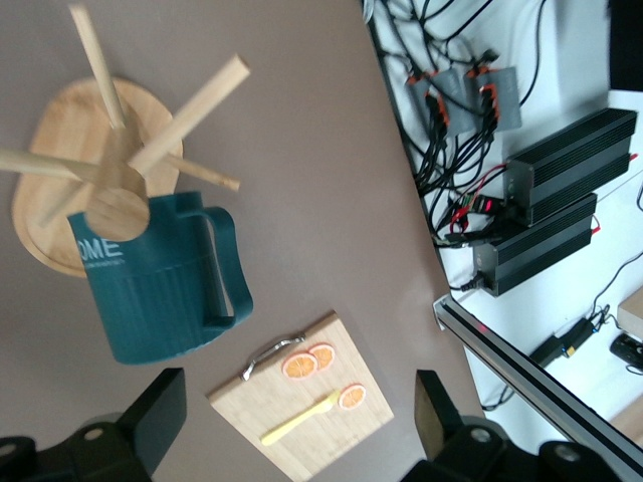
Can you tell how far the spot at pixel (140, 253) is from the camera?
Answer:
About 22.1 centimeters.
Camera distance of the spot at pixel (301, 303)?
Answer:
About 59.8 centimeters.
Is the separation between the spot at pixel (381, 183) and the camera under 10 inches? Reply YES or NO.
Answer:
NO.
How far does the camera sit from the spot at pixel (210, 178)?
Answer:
About 29.4 centimeters.
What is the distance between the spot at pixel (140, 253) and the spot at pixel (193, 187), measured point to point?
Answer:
About 25.4 centimeters.
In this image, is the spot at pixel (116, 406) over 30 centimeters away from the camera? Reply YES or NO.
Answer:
YES.
